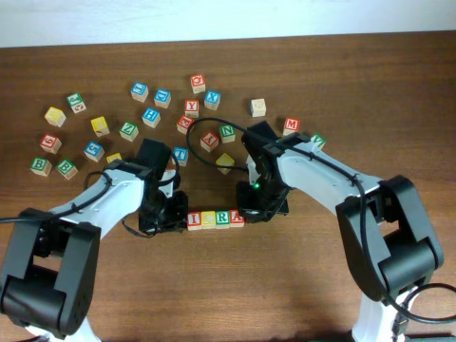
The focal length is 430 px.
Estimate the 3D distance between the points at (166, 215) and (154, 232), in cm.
5.5
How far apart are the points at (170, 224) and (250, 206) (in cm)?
15.4
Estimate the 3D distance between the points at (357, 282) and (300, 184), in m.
0.17
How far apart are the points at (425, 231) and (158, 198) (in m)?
0.44
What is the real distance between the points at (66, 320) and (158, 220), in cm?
35.6
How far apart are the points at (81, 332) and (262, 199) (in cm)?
38.6
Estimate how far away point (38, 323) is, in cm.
47.5
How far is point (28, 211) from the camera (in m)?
0.49
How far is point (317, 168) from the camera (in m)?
0.60
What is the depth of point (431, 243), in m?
0.50
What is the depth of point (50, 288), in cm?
47.5
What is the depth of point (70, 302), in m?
0.46
